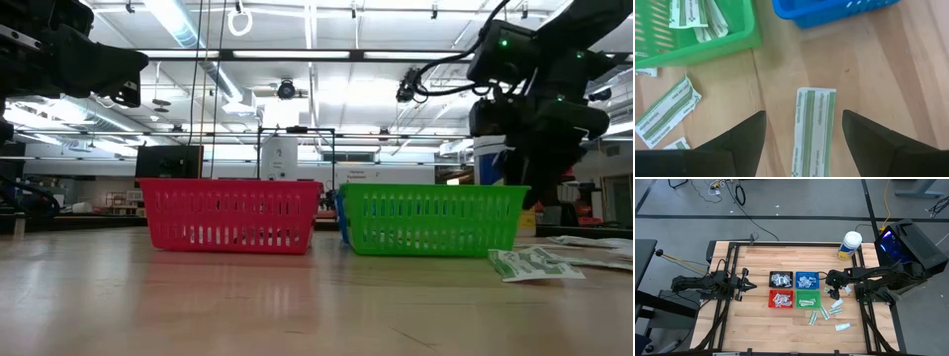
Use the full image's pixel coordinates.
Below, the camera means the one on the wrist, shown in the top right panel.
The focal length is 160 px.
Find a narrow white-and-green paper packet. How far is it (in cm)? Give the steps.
Pixel: (814, 129)
Endpoints: (794, 131), (832, 134)
Size in pixels = sqrt((832 - 794)**2 + (134 - 131)**2) = 38 px
Physical size ~ 3.5 cm
Distance from the camera = focal length * physical size / size in pixels = 160 * 3.5 / 38 = 14.7 cm
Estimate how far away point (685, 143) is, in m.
0.165
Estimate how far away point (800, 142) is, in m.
0.150
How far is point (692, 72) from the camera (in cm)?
16.6
